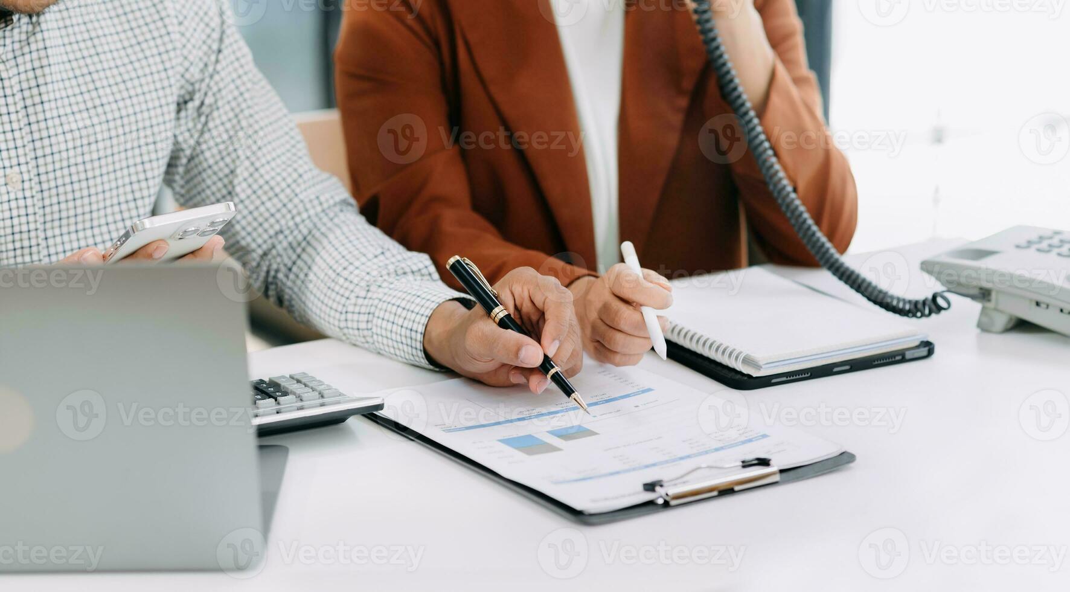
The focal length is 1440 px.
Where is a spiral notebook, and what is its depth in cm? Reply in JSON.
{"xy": [778, 324], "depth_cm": 109.5}
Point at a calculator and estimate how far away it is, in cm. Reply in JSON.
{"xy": [303, 403], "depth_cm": 92.3}
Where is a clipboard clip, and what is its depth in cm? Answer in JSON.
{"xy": [717, 483], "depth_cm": 83.6}
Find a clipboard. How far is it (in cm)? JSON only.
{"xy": [668, 490], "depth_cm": 82.6}
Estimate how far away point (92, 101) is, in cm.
119.3
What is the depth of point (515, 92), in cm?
136.7
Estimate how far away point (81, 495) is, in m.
0.77
